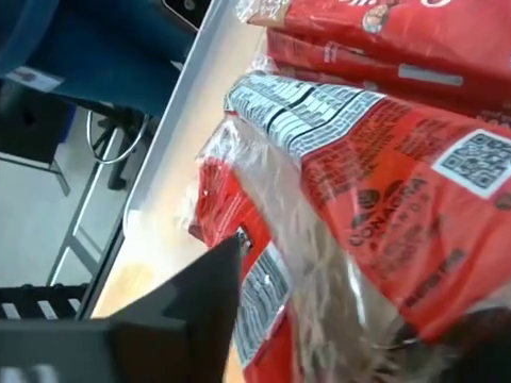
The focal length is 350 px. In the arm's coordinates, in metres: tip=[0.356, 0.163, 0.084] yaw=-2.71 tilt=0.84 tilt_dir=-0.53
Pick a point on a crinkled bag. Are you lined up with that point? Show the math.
Crinkled bag: at (401, 202)
Where the gripper would land if lowered vertically: (298, 251)
Offset right in the image: about 0.034 m
Offset up in the image: about 0.009 m
Image right, in the arm's axes = (cos(yaw), sin(yaw)) = (cos(-2.71), sin(-2.71)) = (-0.908, -0.418)
Image up, in the arm's axes = (-sin(yaw), cos(yaw)) = (0.418, -0.908)
Move = offset right * image right + offset up * image up = 0.034 * (-0.908, -0.418) + 0.009 * (0.418, -0.908) = (-0.027, -0.022) m
New position = tip + move = (0.356, 0.163) + (-0.027, -0.022) = (0.329, 0.141) m
Distance to move = sqrt((-0.027)^2 + (-0.022)^2) = 0.035 m
Lined up (within 0.02 m)? 0.035 >= 0.02, so no
